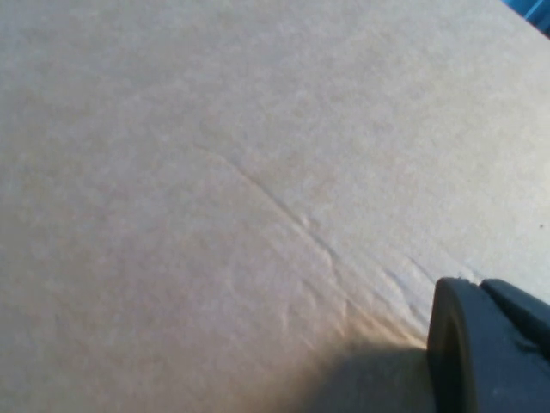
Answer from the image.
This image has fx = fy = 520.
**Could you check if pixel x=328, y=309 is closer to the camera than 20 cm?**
yep

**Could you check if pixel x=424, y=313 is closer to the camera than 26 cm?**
yep

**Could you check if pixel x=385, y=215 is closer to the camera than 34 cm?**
yep

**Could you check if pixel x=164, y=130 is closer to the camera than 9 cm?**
nope

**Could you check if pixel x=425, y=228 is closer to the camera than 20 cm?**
yep

